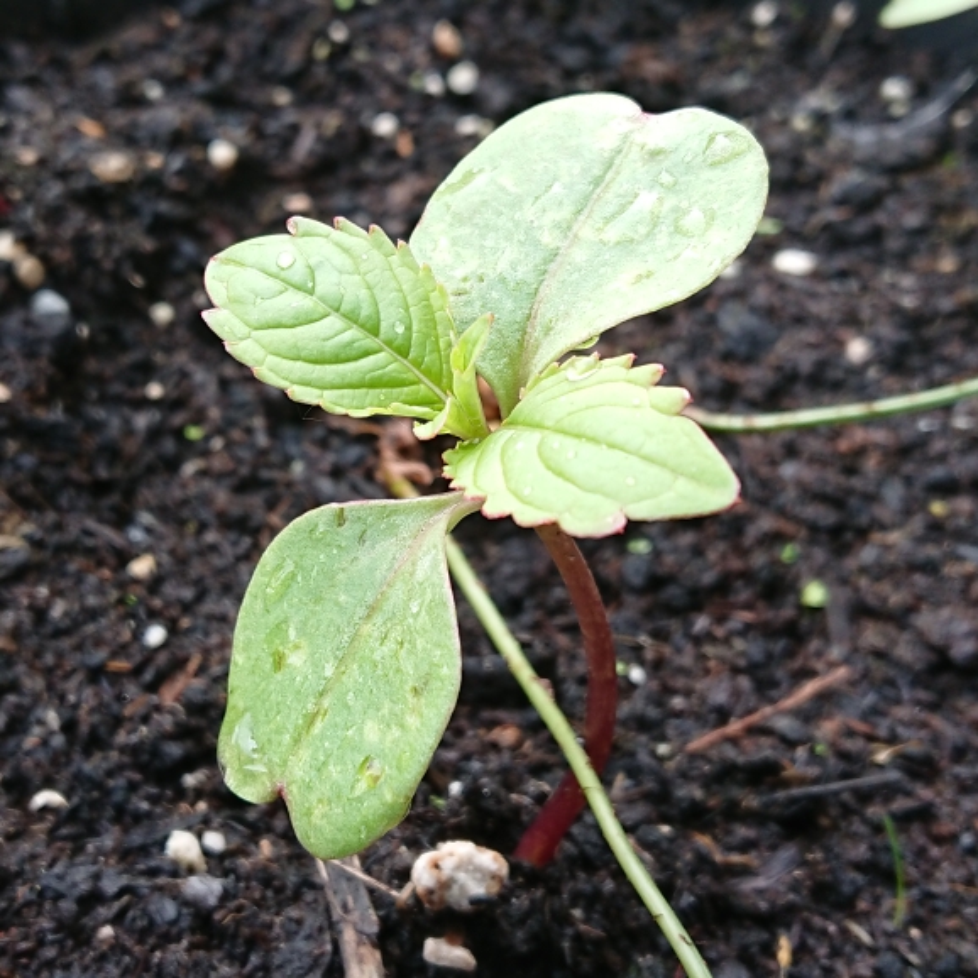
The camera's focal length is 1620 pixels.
From end to end, how long is the leaf midrib at pixel column 364, row 626 (m)?
0.016

Please work out how wide the cotyledon leaf at pixel column 344, row 669 is. Use m.
0.012

Let me check the distance from the leaf midrib at pixel column 364, row 626 to the brown twig at pixel column 770, row 709. Use m.
0.036

Along the viewing direction, how far away is the cotyledon leaf at pixel column 344, row 669 (m)?
0.082

Depth reading at the small white pebble at pixel column 459, row 875 (m)?
0.092

